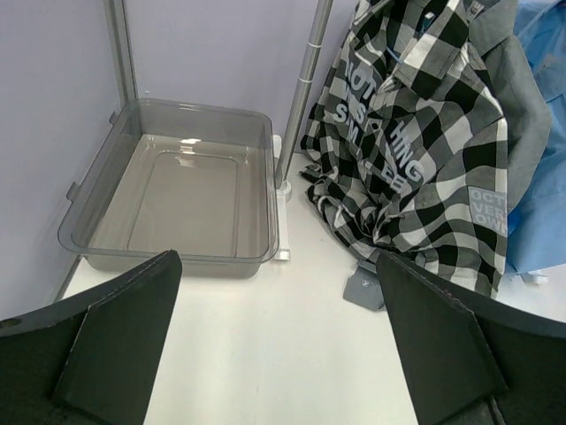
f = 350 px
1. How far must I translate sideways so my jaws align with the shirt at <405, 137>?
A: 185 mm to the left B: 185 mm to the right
B
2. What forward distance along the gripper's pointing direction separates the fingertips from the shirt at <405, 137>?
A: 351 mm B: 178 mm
A
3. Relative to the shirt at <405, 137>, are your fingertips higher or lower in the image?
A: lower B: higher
A
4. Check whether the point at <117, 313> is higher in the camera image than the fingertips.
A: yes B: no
B
